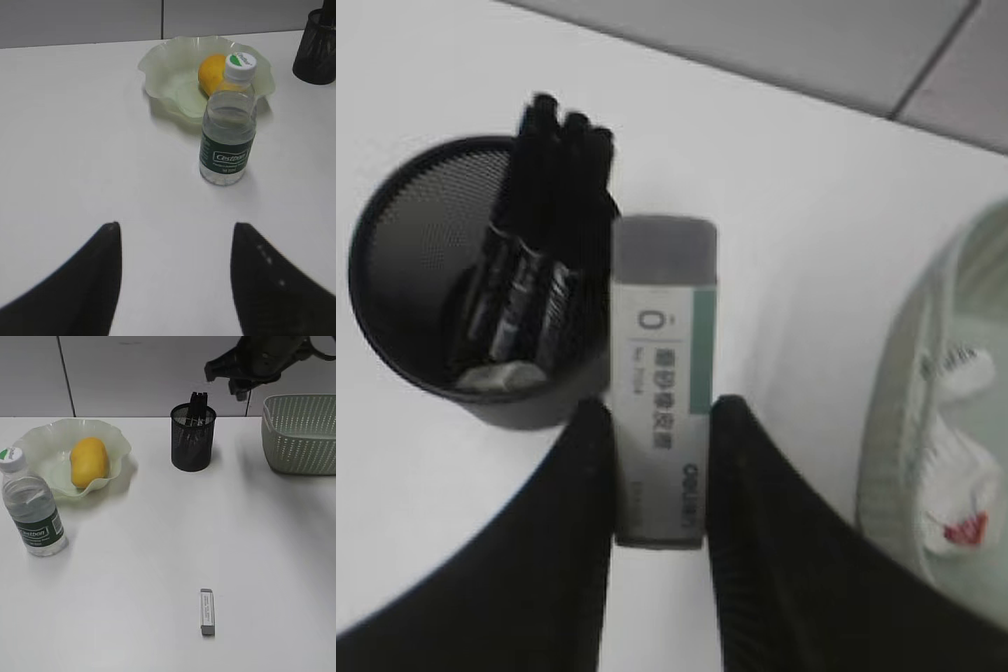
Question: From the viewpoint of this shot, is the grey-and-white eraser at [664, 350] under 0.049m away?
Answer: no

Question: Compute the depth of the waste paper at [953, 462] in camera coordinates. A rough figure will do.
Answer: It's about 0.21m away.

Question: How far off is the point at [799, 433] from whoever took this picture? A rough figure will do.
Answer: Depth: 0.30m.

Question: Of the point at [728, 384] and the point at [741, 623], which sits deeper in the scene?
Answer: The point at [728, 384] is the more distant one.

Question: depth of the point at [1007, 97]
A rough figure will do.
Answer: 0.34m.

Question: the depth at the point at [947, 43]? A rough figure will do.
Answer: It's 0.32m away.

Question: distance from camera to the point at [936, 145]? A rough figure will do.
Answer: Close to 0.34m.

Question: Tell me the distance between the camera and the point at [857, 364]. A rough figure will do.
Answer: It's 0.31m away.

